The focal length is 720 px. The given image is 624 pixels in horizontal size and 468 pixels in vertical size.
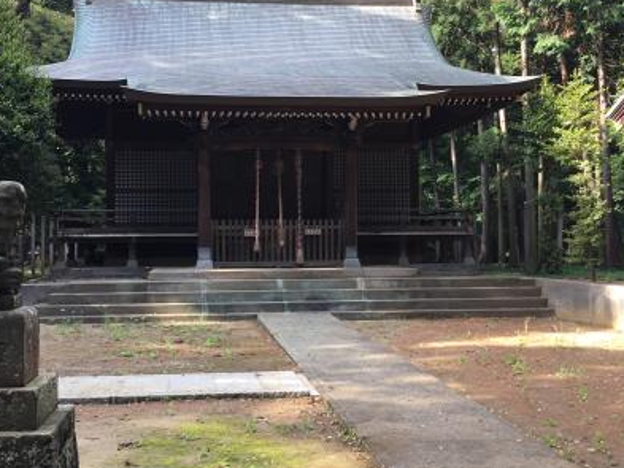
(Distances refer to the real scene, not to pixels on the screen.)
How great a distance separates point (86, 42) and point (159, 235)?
21.5 feet

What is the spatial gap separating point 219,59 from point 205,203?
16.6 ft

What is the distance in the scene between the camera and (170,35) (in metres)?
19.1

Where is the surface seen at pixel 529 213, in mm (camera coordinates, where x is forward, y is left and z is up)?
(18677, -5575, 540)

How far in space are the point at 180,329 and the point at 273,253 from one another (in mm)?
4332

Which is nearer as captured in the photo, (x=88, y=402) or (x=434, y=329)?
(x=88, y=402)

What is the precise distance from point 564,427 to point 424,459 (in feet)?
5.12

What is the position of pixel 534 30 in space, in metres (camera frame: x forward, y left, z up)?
(19.79, -6.09, 5.59)

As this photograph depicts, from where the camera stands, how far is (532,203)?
59.8ft

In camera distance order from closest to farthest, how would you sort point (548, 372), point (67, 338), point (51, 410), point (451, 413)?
point (51, 410) → point (451, 413) → point (548, 372) → point (67, 338)

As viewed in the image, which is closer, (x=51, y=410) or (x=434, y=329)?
(x=51, y=410)

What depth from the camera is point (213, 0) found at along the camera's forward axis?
20549 mm

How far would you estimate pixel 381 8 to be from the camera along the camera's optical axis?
21.0 m

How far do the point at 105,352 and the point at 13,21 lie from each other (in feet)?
27.4

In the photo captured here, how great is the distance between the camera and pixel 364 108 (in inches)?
557

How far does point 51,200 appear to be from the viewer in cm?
1516

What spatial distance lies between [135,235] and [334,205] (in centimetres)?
477

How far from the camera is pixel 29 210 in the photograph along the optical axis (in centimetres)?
1494

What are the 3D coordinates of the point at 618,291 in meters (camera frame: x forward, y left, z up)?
(11.01, -4.59, -0.85)

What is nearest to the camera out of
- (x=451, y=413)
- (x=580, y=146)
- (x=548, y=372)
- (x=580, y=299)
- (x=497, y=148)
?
(x=451, y=413)

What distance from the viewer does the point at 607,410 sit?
240 inches

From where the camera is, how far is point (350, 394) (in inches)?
252

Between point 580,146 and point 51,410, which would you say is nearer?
point 51,410
